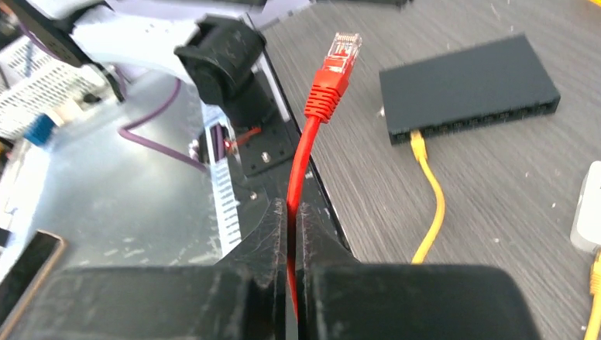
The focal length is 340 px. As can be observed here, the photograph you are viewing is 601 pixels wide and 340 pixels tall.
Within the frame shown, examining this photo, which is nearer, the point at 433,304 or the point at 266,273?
the point at 433,304

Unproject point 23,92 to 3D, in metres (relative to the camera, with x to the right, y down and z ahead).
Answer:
(-0.558, -0.156, 0.667)

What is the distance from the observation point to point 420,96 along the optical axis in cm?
36.2

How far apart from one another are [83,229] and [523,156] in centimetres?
56.2

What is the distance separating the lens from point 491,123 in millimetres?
338

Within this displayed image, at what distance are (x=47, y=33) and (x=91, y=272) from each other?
1.726 feet

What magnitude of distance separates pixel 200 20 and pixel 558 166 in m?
0.395

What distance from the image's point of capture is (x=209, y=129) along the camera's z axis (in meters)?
0.506

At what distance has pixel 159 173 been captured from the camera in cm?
49.5

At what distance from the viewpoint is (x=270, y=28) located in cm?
61.1

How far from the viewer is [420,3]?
1.611ft

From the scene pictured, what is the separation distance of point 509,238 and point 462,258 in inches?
1.64

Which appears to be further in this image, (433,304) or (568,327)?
(568,327)

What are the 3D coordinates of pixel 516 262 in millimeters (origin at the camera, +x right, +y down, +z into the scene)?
(173, 74, 265)

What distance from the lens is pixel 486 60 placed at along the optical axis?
35.7 cm

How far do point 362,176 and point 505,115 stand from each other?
151 mm

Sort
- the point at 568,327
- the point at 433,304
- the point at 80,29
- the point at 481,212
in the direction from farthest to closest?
the point at 80,29
the point at 481,212
the point at 568,327
the point at 433,304

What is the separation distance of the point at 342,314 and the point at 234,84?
0.361m

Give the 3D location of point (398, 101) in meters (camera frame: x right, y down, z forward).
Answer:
(0.108, -0.075, 0.369)

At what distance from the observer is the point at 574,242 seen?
256 millimetres

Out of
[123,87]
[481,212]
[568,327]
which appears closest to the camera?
[568,327]

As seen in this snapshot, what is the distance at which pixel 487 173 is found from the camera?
314 mm

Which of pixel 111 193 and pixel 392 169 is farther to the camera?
pixel 111 193
